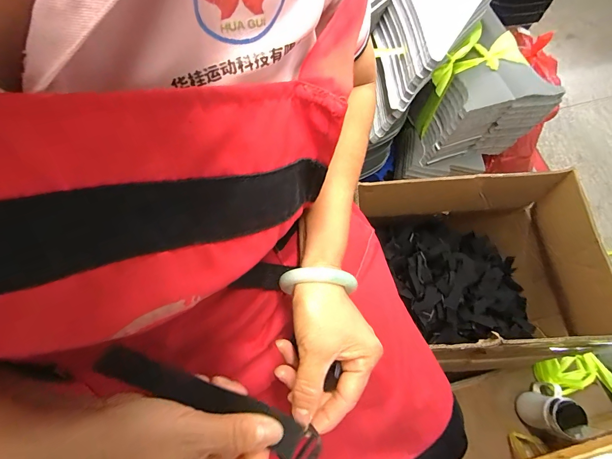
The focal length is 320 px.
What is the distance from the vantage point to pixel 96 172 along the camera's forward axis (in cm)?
15.5

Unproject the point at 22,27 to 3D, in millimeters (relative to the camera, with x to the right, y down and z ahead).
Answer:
(-111, -79, 127)

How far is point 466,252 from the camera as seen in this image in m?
0.882

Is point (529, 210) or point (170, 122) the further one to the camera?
point (529, 210)

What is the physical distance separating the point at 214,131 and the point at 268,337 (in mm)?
232

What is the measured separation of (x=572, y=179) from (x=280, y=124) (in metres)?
0.750

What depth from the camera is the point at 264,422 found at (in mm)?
222

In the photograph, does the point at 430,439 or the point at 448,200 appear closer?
the point at 430,439

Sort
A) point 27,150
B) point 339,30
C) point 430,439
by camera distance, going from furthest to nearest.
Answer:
1. point 430,439
2. point 339,30
3. point 27,150

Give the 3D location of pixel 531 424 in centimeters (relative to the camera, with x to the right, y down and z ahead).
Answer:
(53.2, 46.1, 76.4)

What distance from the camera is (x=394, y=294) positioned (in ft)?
1.332

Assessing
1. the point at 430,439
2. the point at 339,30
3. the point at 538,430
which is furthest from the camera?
the point at 538,430

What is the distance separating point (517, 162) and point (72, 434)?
1195 millimetres

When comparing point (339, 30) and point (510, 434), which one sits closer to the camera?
point (339, 30)

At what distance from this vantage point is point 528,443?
0.756 m

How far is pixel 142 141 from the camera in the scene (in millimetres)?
157

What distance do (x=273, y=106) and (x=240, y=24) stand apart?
0.044 m

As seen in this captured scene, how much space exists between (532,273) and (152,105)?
38.41 inches

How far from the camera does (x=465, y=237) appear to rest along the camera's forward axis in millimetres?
950

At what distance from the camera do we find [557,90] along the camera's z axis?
0.728 m

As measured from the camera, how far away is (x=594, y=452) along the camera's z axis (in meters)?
0.288

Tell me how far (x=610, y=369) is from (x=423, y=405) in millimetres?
763

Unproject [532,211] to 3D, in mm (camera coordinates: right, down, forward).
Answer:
(575, -44, 820)
